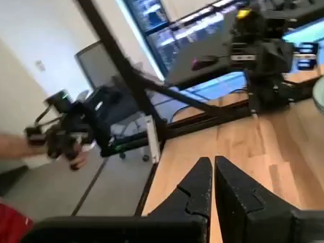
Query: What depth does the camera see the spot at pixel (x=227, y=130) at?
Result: Approx. 2.3 ft
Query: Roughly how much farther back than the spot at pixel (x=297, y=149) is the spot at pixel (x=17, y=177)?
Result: Approx. 10.9 ft
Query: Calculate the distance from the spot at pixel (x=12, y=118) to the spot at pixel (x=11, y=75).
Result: Approx. 2.0 ft
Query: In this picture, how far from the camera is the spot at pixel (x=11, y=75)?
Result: Approx. 9.5 ft
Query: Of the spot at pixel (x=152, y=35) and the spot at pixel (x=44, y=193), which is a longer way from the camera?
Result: The spot at pixel (x=152, y=35)
